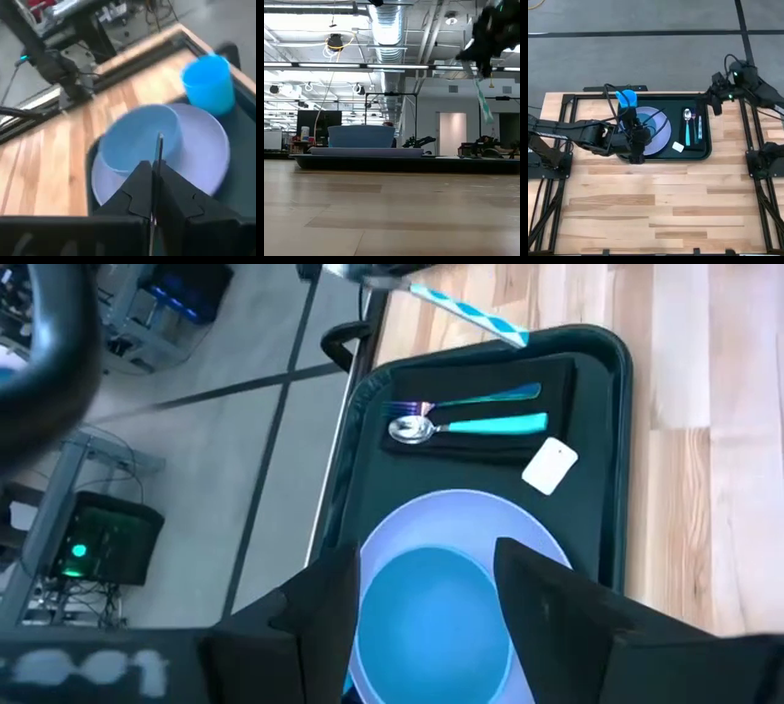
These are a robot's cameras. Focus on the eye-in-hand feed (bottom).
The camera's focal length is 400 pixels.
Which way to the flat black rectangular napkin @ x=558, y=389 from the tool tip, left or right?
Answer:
right
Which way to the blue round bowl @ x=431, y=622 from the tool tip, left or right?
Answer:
right
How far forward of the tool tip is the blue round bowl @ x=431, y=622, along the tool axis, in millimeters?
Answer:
about 233 mm
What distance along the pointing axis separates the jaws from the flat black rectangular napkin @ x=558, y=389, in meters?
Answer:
about 0.325 m
